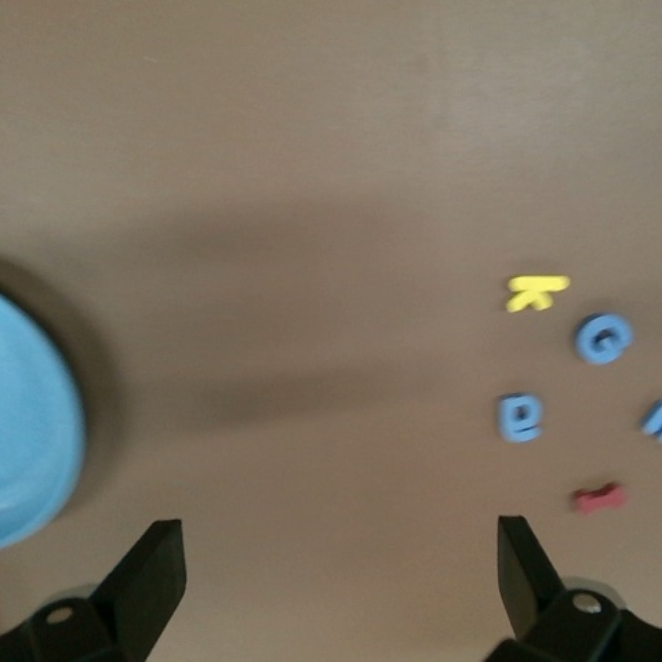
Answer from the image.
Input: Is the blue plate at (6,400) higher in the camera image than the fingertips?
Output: Yes.
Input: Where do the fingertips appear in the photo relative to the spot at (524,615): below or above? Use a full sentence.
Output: The fingertips appear above the spot at (524,615) in the photo.
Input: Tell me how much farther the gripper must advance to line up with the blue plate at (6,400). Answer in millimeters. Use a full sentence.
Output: To be level with the blue plate at (6,400), the gripper must still advance 178 millimetres.
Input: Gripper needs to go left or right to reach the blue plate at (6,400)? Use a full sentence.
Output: The side of the gripper that the blue plate at (6,400) is on is the left.
